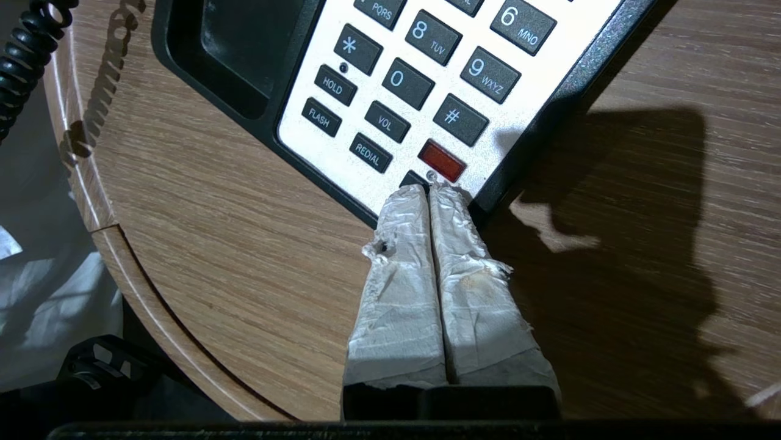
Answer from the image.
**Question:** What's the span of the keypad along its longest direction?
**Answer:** 1.4 centimeters

